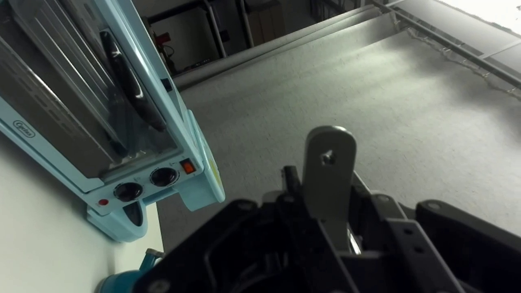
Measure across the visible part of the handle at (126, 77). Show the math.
Actual size: about 12.4 cm
Endpoints: (100, 33), (156, 129)
Size in the image = sqrt((156 - 100)^2 + (129 - 33)^2) = 111 px
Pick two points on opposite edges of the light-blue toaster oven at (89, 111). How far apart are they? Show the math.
Actual size: about 23.0 cm
Endpoints: (22, 149), (166, 70)
Size in the image = sqrt((166 - 22)^2 + (149 - 70)^2) = 164 px
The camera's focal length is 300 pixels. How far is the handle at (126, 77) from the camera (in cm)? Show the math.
Distance from the camera = focal length * actual size / size in the image = 300 * 12.4 / 111 = 33.5 cm
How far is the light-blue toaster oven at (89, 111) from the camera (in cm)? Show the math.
Distance from the camera = focal length * actual size / size in the image = 300 * 23.0 / 164 = 42.1 cm
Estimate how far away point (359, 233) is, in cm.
14.2
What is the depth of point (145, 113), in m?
0.35
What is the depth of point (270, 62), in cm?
178.7
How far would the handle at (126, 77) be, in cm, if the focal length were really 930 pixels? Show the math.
Distance from the camera = focal length * actual size / size in the image = 930 * 12.4 / 111 = 103.9 cm
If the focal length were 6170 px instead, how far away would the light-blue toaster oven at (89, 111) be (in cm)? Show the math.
Distance from the camera = focal length * actual size / size in the image = 6170 * 23.0 / 164 = 865.3 cm
